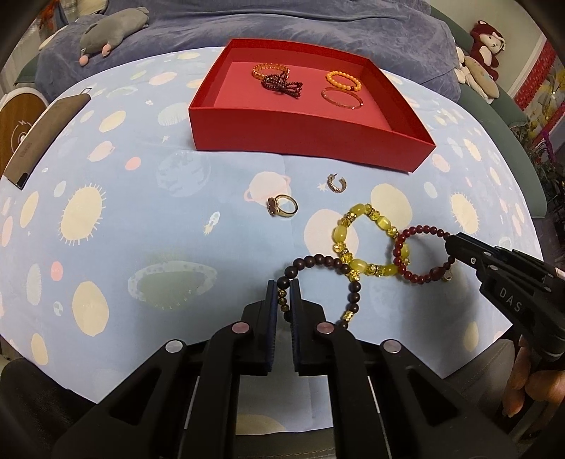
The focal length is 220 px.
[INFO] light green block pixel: not in the image
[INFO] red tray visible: yes
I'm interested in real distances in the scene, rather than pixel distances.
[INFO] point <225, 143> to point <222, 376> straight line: 0.181 metres
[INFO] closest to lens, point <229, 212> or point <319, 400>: point <319, 400>
